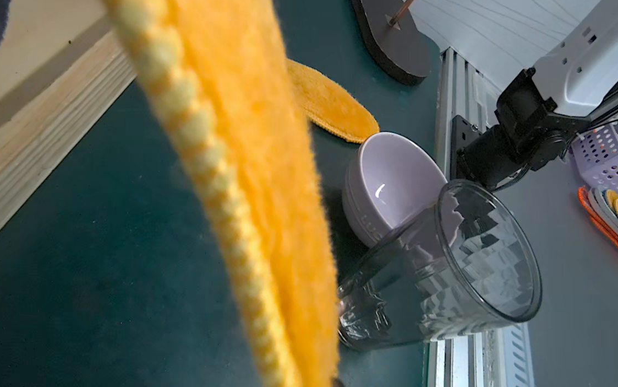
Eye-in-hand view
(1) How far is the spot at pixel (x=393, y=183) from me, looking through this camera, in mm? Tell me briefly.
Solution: Relative to the camera, the spot at pixel (x=393, y=183) sits at a depth of 372 millimetres.
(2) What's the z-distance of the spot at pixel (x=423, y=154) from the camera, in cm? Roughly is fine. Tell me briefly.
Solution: Seen from the camera, the spot at pixel (x=423, y=154) lies at a depth of 36 centimetres.
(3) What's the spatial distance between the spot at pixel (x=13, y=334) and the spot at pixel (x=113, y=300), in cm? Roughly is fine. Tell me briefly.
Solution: From the spot at pixel (x=13, y=334) to the spot at pixel (x=113, y=300) it is 5 centimetres.
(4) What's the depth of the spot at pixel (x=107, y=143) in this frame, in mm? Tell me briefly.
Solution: In camera coordinates, the spot at pixel (x=107, y=143) has a depth of 275 millimetres.
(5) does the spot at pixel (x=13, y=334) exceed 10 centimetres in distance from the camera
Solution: yes
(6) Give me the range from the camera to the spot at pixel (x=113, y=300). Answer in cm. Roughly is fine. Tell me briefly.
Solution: The spot at pixel (x=113, y=300) sits 23 centimetres from the camera.
